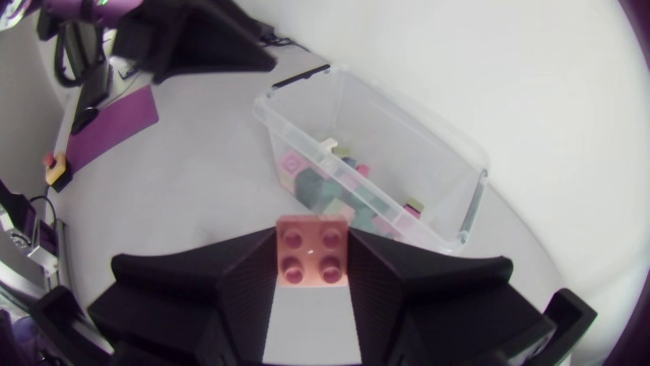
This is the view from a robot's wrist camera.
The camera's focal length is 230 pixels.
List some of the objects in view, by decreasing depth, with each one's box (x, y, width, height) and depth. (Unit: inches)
1. clear plastic container: [254, 66, 234, 188], 14.0 in
2. teal toy brick: [295, 168, 29, 41], 12.2 in
3. teal toy brick: [320, 180, 23, 17], 10.7 in
4. teal toy brick: [352, 207, 24, 21], 9.9 in
5. teal toy brick: [343, 193, 25, 17], 9.7 in
6. teal toy brick: [354, 186, 23, 16], 8.1 in
7. teal toy brick: [370, 197, 20, 18], 7.8 in

